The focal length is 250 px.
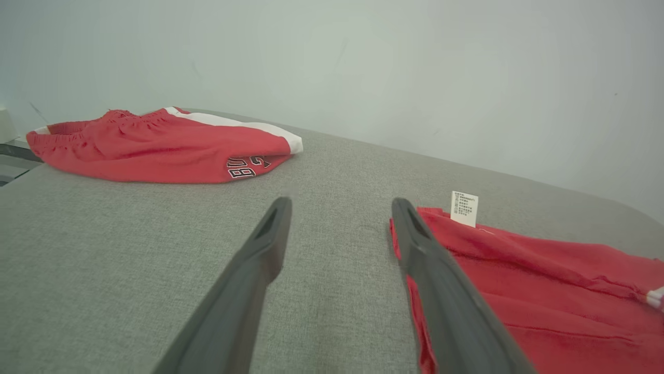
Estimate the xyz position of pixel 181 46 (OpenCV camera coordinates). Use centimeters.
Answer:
(-33.6, -33.3, 53.7)

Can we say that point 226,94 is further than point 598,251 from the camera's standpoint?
Yes

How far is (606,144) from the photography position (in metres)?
0.62

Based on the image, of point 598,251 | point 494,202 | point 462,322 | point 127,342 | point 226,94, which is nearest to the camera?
point 462,322

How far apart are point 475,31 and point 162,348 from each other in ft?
2.25

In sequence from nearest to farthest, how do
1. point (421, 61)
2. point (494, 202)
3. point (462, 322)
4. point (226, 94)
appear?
point (462, 322) < point (494, 202) < point (421, 61) < point (226, 94)

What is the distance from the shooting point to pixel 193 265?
188mm

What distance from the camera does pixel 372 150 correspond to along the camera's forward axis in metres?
0.42

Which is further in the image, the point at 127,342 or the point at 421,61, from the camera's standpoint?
the point at 421,61

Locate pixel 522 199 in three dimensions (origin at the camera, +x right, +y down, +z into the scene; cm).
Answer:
(28.4, 0.3, 37.2)

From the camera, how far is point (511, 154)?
646 millimetres

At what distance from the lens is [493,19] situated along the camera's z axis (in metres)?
0.49

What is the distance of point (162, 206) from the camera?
0.741 ft

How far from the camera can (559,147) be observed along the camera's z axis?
62.8 cm

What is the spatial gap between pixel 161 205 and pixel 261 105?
440 millimetres

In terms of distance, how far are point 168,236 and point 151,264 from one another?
27 millimetres

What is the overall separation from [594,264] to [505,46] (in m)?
0.48

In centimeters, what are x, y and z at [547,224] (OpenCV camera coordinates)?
(28.3, 3.6, 32.5)

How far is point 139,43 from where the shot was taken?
53.5cm

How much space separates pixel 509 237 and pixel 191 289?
30.3cm

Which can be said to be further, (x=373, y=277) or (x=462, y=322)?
(x=373, y=277)

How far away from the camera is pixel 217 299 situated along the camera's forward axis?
0.207 feet

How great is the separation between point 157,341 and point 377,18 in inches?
23.80
